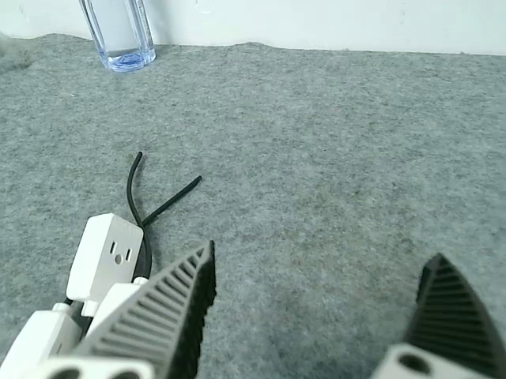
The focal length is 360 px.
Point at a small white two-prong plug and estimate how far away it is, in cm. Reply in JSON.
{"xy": [109, 245], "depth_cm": 20.7}
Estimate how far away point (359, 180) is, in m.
0.277
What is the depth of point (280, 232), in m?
0.245
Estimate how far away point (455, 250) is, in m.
0.232
